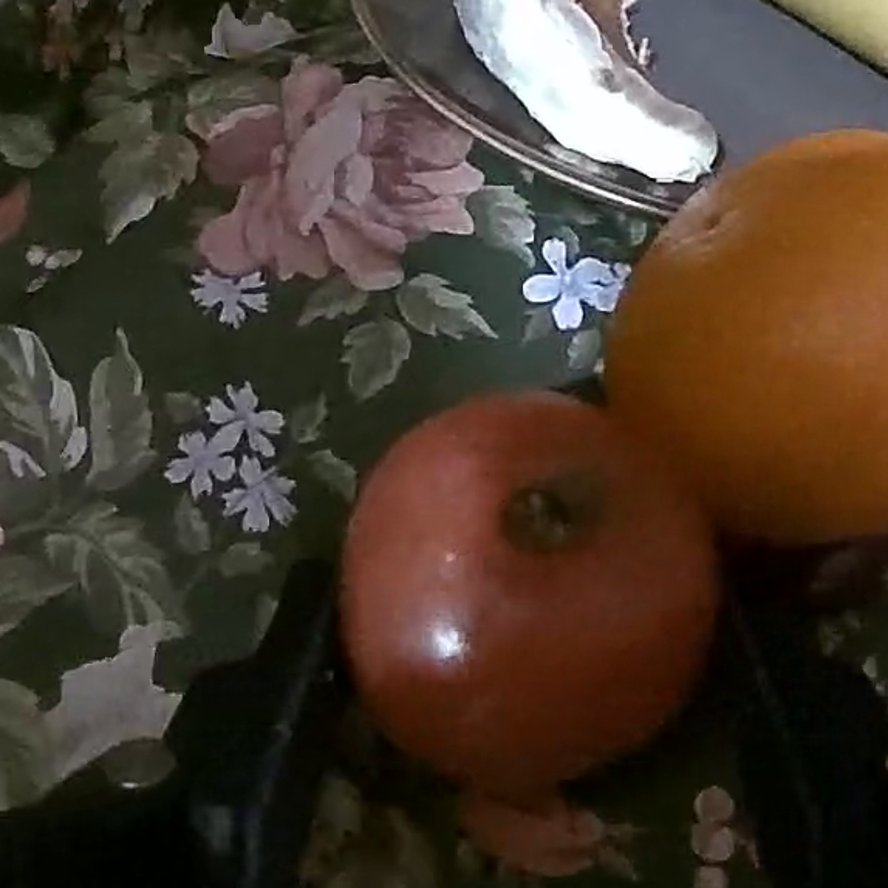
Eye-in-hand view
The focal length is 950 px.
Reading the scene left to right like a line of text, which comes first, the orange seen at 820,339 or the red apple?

The red apple.

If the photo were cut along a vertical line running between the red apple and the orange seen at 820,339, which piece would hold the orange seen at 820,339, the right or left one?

Right.

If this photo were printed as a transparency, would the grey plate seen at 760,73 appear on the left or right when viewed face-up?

Right.

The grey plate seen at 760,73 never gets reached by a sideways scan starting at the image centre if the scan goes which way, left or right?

Left.

